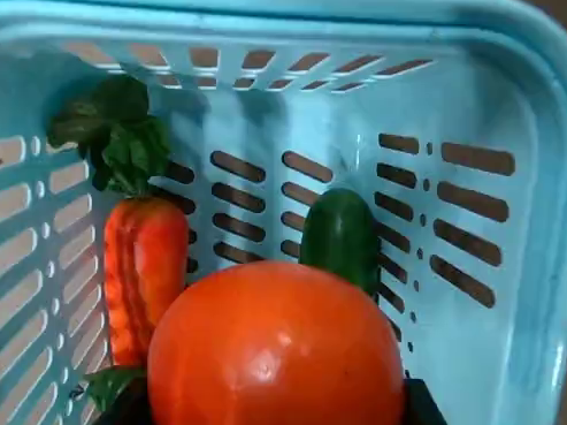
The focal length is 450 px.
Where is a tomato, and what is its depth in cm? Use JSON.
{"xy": [276, 373], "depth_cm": 11.4}
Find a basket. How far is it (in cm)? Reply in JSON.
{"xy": [447, 103], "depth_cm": 17.9}
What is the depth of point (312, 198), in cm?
27.1
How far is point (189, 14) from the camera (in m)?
0.101
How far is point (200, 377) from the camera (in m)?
0.118
